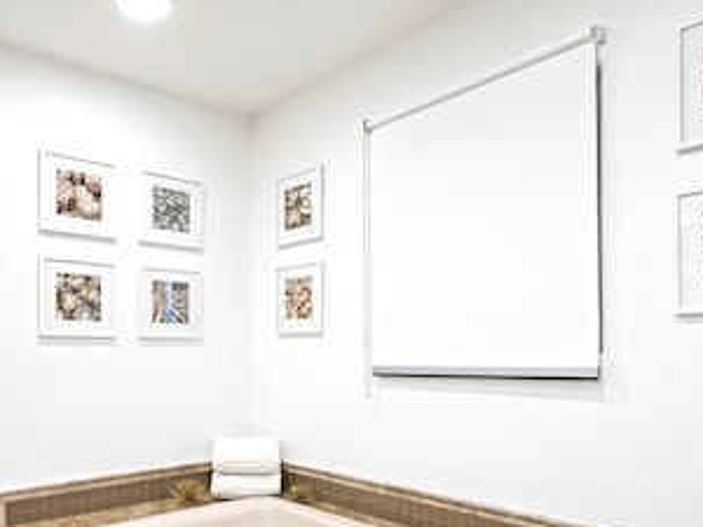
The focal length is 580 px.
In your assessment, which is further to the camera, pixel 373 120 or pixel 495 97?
pixel 373 120

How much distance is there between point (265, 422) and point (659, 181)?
195 centimetres

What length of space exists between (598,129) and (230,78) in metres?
1.57

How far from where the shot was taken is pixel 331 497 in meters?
2.43

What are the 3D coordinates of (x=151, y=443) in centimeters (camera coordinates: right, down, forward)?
(-92, 83, 249)

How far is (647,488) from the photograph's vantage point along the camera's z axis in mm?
1633

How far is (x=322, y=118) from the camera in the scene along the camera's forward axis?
8.98ft

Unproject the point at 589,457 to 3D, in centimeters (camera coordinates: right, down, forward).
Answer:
(68, 58, 175)

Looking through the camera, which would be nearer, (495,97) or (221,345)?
(495,97)

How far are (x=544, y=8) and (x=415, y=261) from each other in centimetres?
89

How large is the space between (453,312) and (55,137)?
1.75 m

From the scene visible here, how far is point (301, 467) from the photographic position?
2.59 meters

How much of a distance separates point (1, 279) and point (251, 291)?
3.93ft

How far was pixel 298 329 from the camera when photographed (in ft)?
8.85

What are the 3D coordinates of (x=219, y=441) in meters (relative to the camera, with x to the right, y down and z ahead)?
(-0.63, 0.84, 2.59)

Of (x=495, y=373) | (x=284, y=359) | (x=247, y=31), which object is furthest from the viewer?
(x=284, y=359)

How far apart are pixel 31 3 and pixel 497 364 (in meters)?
2.03

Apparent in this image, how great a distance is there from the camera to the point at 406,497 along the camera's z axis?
2158 millimetres

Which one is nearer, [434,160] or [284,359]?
[434,160]

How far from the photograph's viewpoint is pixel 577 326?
1810 millimetres

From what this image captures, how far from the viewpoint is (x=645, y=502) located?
1633 millimetres

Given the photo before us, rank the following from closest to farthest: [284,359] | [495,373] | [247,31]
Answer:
1. [495,373]
2. [247,31]
3. [284,359]

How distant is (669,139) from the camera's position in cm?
172
